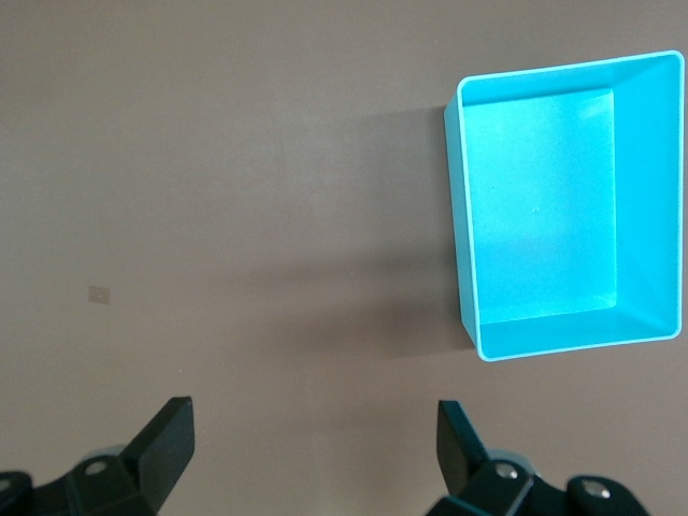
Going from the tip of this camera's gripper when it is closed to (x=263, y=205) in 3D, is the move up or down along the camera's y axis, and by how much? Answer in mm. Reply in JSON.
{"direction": "up", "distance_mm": 131}

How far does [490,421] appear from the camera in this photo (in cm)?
59.9

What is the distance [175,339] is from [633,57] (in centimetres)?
65.5

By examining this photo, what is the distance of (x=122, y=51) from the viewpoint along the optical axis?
1.717 ft

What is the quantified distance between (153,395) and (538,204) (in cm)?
59.8

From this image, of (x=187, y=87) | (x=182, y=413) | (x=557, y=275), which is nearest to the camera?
(x=182, y=413)

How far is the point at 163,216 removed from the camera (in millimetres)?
553

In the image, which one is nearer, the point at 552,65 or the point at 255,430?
the point at 552,65

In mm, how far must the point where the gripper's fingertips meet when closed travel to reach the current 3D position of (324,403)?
452

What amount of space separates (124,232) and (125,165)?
0.293ft

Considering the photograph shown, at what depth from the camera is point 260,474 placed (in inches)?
23.85

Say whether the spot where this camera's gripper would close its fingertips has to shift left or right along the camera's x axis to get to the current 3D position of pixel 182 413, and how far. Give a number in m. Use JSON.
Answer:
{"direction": "left", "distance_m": 0.045}

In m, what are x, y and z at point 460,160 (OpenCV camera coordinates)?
(0.133, -0.116, 0.484)

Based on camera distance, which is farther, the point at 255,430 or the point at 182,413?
the point at 255,430

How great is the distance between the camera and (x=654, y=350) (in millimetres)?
588

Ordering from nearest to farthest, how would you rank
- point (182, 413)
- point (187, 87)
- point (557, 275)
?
point (182, 413), point (187, 87), point (557, 275)

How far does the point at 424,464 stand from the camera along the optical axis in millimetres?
607

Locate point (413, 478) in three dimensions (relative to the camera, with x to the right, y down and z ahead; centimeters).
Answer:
(9.8, 32.3, 61.0)

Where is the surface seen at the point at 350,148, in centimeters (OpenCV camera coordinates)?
(0.6, -14.5, 54.5)

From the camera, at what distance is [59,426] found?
0.593 meters

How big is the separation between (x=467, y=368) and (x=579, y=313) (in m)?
0.176

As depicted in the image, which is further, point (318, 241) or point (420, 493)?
point (420, 493)

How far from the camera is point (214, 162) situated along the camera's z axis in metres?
0.544

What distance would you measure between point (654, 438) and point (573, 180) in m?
0.400

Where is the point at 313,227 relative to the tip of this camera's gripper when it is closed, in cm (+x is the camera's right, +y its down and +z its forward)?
(-3.4, -10.3, 39.4)

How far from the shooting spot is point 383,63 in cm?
53.0

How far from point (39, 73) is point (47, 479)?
0.568 m
